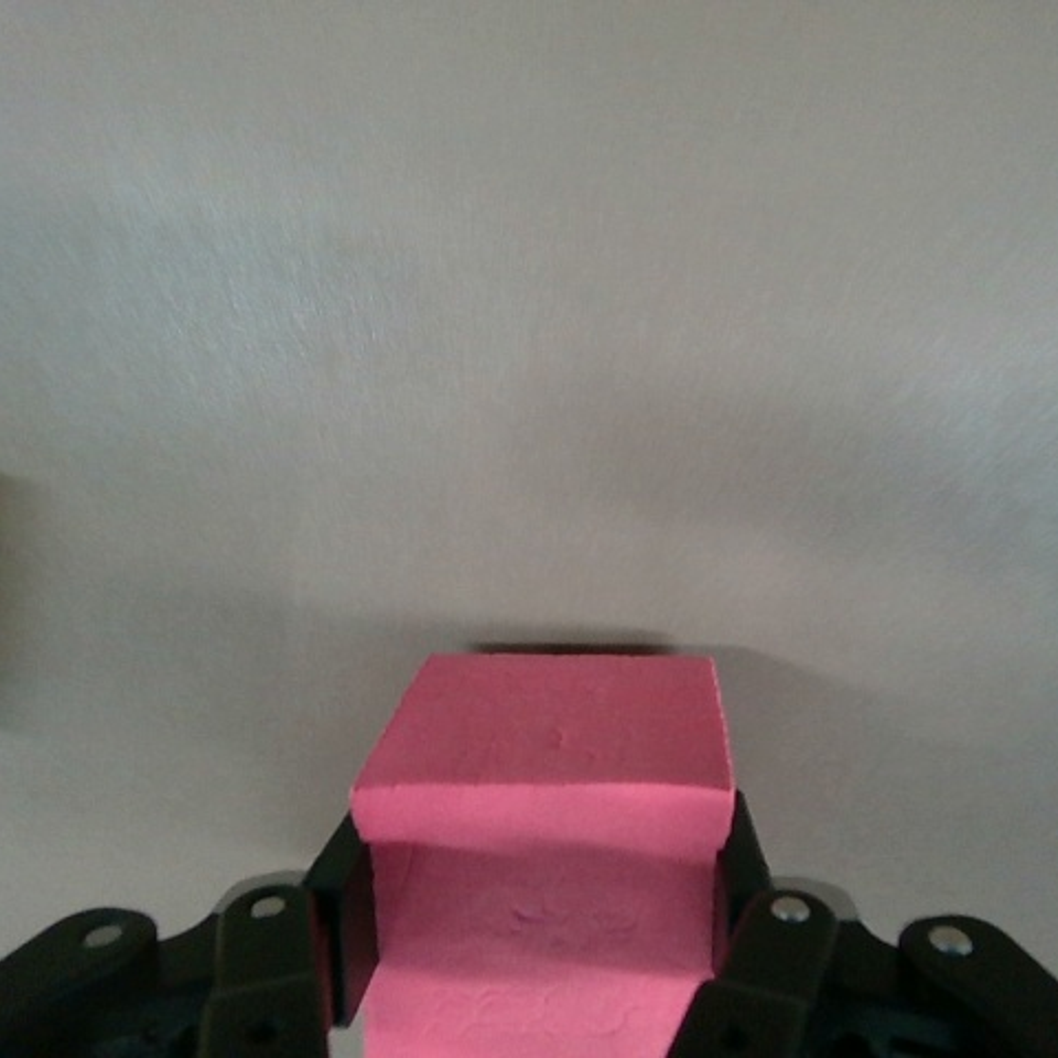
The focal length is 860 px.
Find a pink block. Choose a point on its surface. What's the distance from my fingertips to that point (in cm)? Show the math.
Where the fingertips would meet: pixel (550, 861), depth: about 16.4 cm
Pink block: pixel (545, 799), depth: about 13.6 cm
Ahead = object depth - fingertip depth = 13.6 - 16.4 = -2.8 cm
Right of the fingertips: about 0.1 cm
Down from the fingertips: about -2.1 cm
Straight-line distance = sqrt(ahead^2 + right^2 + down^2) = sqrt((-2.8)^2 + 0.1^2 + (-2.1)^2) = 3.5 cm
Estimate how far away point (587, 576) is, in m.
0.199
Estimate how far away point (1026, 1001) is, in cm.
9.5
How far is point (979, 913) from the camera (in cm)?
21.3
